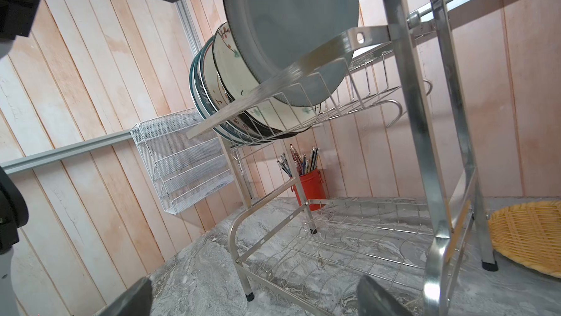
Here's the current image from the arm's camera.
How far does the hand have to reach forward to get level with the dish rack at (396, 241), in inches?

Around 9.7 inches forward.

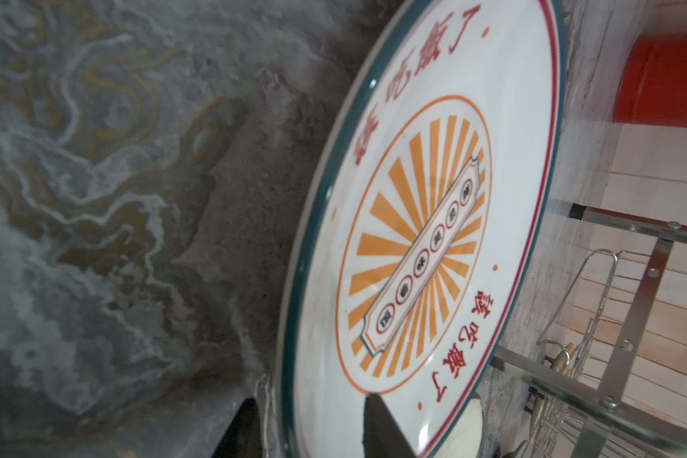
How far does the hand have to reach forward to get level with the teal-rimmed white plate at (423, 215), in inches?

Around 2.2 inches forward.

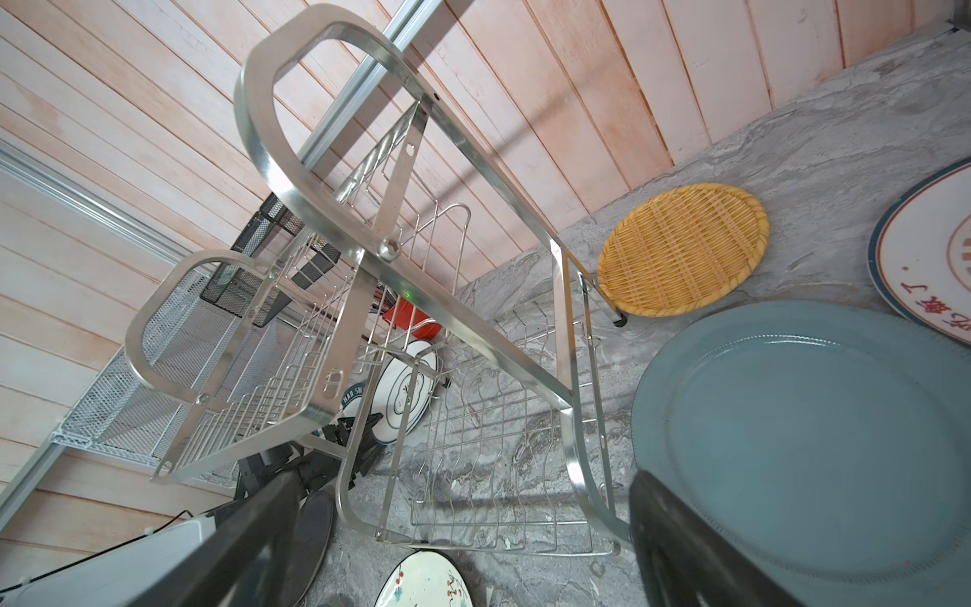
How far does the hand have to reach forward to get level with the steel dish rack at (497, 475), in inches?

Around 9.3 inches forward.

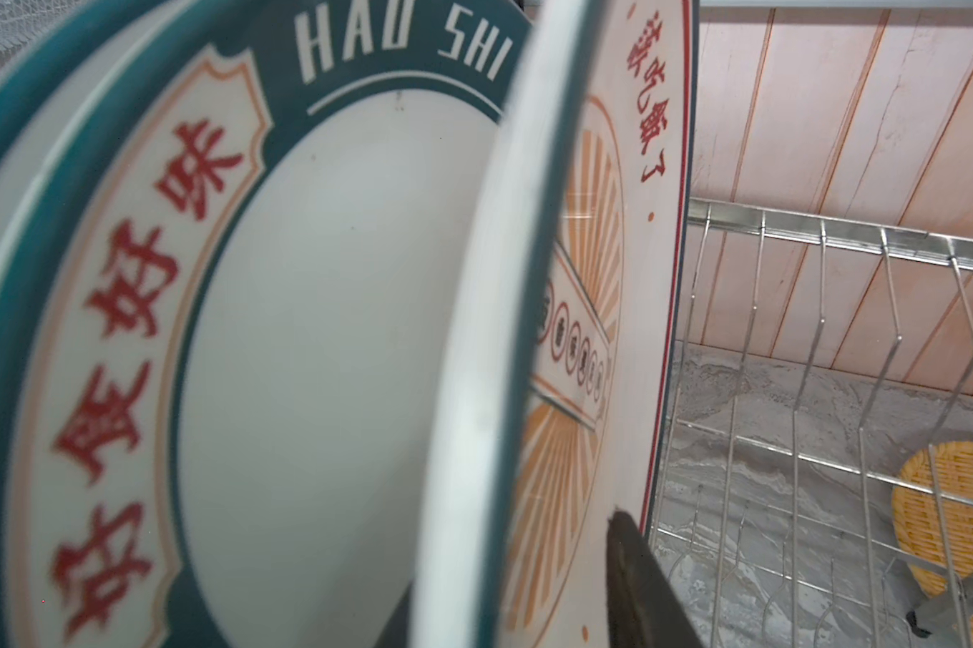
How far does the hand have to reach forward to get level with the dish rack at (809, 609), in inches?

Around 6.5 inches forward.

